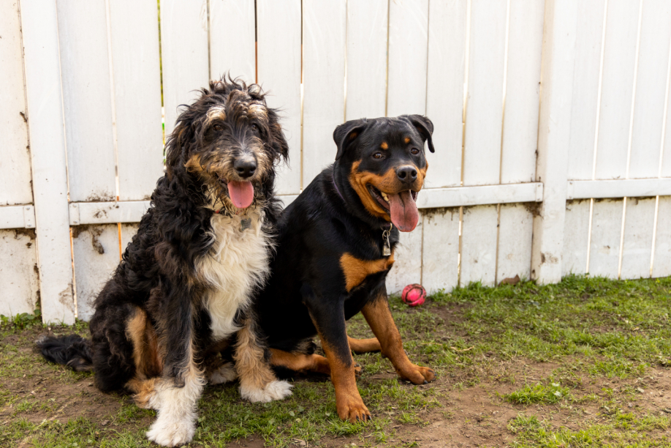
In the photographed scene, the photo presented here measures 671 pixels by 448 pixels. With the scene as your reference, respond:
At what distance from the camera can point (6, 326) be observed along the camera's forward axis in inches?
160

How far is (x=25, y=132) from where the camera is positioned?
3.96m

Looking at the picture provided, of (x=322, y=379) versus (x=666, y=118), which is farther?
(x=666, y=118)

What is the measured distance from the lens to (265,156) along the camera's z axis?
8.87ft

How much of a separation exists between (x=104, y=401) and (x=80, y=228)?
1.49m

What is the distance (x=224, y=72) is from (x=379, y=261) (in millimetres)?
2075

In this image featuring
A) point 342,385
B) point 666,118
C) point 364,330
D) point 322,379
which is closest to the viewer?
point 342,385

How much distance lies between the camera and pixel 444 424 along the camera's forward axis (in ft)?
9.35

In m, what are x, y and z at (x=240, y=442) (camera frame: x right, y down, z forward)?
(-0.48, 1.10, 2.75)

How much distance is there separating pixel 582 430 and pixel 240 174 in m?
2.09

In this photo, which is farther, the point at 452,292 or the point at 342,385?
the point at 452,292

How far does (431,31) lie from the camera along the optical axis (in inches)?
181

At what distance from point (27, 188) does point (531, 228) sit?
4.21 meters

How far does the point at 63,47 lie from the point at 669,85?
17.3ft

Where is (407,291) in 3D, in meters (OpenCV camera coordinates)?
(0.62, 0.58, 4.71)

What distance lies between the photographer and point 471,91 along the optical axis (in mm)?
4758

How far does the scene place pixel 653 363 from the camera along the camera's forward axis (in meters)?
3.48

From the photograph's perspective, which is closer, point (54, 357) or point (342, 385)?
point (342, 385)

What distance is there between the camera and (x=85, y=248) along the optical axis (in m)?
4.16

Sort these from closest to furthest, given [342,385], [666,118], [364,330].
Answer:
[342,385], [364,330], [666,118]

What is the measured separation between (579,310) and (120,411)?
11.5ft

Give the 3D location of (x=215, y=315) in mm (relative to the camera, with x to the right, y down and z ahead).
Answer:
(-637, 483, 2917)

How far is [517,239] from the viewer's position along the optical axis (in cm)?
508
